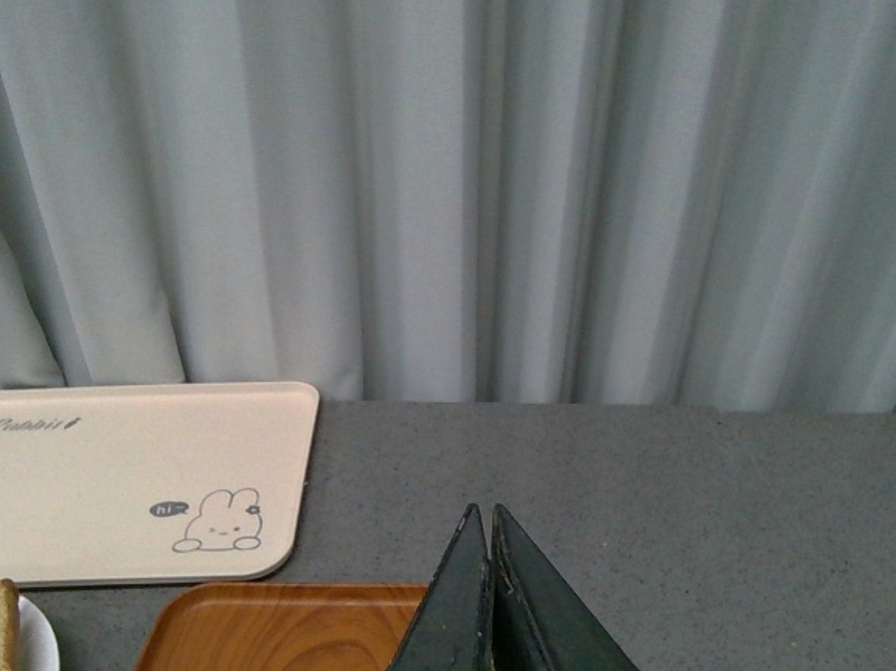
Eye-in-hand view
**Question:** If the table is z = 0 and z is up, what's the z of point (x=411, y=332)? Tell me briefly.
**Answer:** Its height is 81 millimeters.

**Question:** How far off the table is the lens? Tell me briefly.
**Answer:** The camera is at 355 millimeters.

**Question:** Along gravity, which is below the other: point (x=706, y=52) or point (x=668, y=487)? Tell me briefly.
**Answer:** Point (x=668, y=487) is lower.

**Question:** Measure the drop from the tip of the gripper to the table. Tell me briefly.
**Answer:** I'd estimate 285 millimeters.

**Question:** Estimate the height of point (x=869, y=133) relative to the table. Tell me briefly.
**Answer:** It's 275 millimeters up.

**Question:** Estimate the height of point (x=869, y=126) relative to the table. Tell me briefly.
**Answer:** It's 281 millimeters up.

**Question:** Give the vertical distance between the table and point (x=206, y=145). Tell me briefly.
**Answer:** It's 267 millimeters up.

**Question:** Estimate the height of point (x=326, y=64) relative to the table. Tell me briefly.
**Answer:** Its height is 330 millimeters.

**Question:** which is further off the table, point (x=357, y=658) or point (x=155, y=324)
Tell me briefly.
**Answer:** Point (x=155, y=324) is higher.

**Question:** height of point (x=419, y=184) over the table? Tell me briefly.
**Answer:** Its height is 232 millimeters.

